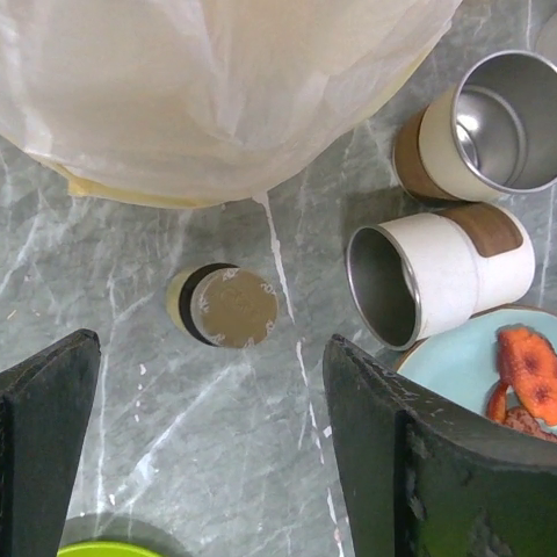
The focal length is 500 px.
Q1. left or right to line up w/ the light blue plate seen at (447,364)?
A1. right

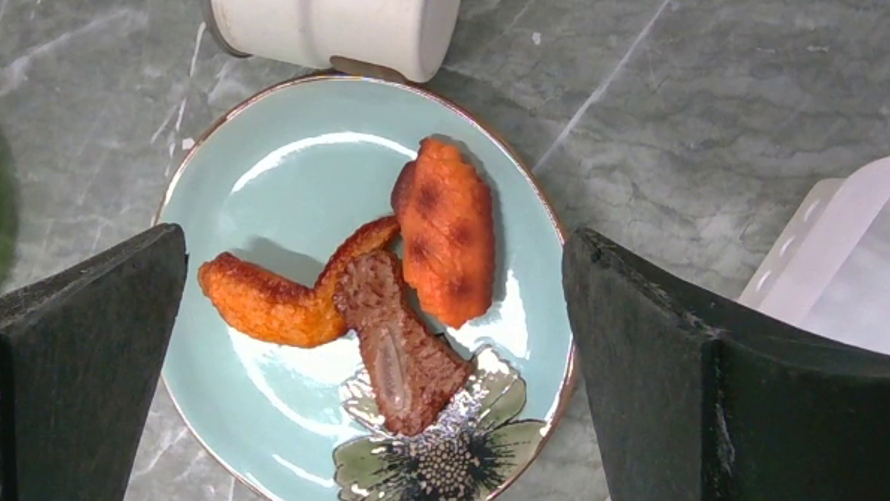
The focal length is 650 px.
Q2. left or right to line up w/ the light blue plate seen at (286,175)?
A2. left

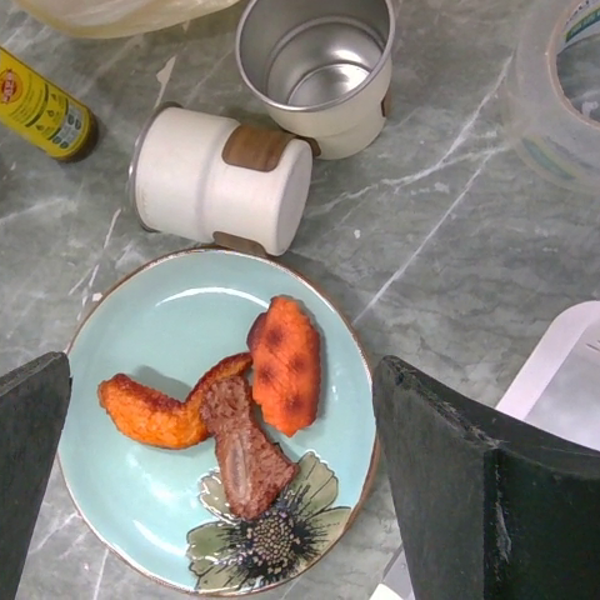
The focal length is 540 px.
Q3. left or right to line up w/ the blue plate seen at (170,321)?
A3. left

